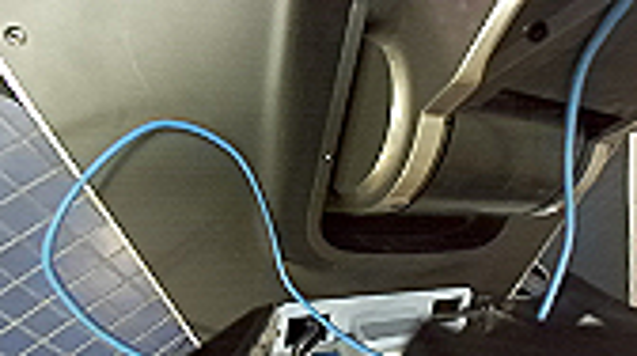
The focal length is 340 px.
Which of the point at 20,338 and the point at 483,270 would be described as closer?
the point at 483,270

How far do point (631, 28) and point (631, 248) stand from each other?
1.435 metres

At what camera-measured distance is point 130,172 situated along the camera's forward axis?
8.03 inches

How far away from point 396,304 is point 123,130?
267 millimetres

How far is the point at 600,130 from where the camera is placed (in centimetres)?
21.6

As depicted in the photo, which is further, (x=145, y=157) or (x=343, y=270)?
(x=343, y=270)

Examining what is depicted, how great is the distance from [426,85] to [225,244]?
0.166 meters

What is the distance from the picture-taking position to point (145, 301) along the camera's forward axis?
0.585 meters

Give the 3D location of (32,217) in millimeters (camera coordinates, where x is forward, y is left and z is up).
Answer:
(472, 393, -42)

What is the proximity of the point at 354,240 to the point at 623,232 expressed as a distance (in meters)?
1.316

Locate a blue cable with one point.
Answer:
(172, 126)

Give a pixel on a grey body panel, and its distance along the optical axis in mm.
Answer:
[191,85], 211 mm

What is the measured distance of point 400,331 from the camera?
302 mm

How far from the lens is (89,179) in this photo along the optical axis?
19.6cm

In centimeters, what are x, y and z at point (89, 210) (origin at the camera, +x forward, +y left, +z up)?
(50.0, 33.2, -3.3)

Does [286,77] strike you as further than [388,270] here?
No

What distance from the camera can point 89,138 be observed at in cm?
19.4

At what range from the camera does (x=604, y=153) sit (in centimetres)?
23.3

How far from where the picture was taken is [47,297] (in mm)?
513
